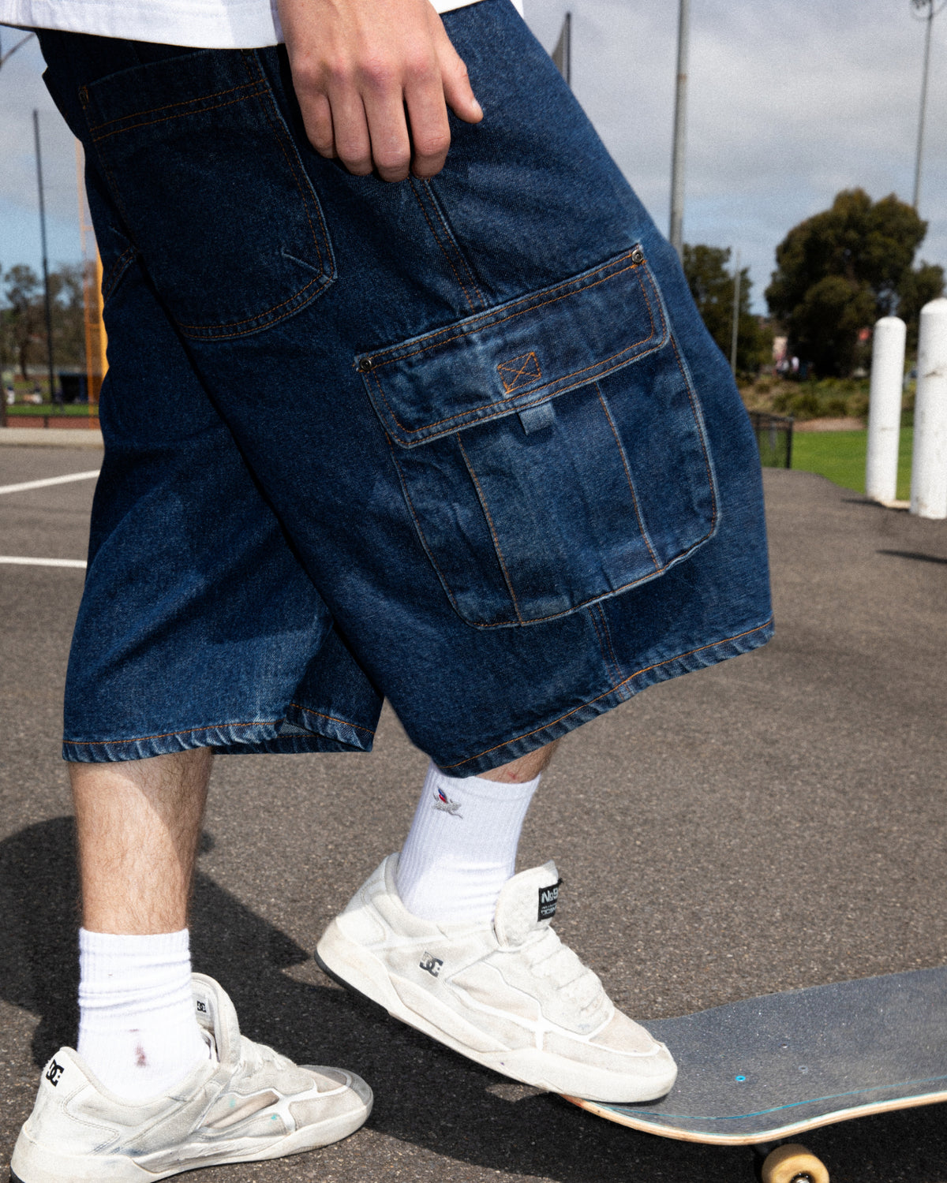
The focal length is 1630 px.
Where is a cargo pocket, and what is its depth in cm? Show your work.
Location: (551, 446)
Edges: (501, 624), (608, 262)
Apparent span = √((608 − 501)² + (624 − 262)²) = 377 px
Physical span ≈ 27.3 cm
Distance = focal length × physical span / apparent span = 1630 × 27.3 / 377 = 118.0 cm
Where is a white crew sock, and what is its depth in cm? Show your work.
Location: (137, 1012)
Edges: (128, 937), (149, 1097)
Apparent span = √((149 − 128)² + (1097 − 937)²) = 161 px
Physical span ≈ 11.9 cm
Distance = focal length × physical span / apparent span = 1630 × 11.9 / 161 = 120.5 cm
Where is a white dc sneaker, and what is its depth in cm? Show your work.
Location: (497, 989)
Edges: (341, 915), (675, 1074)
Apparent span = √((675 − 341)² + (1074 − 915)²) = 370 px
Physical span ≈ 29.3 cm
Distance = focal length × physical span / apparent span = 1630 × 29.3 / 370 = 129.1 cm
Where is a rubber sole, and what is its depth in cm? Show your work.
Location: (492, 1060)
Edges: (314, 957), (655, 1099)
Apparent span = √((655 − 314)² + (1099 − 957)²) = 369 px
Physical span ≈ 28.8 cm
Distance = focal length × physical span / apparent span = 1630 × 28.8 / 369 = 127.2 cm
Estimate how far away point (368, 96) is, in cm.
106.0
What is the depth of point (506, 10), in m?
1.128
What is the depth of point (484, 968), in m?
1.287
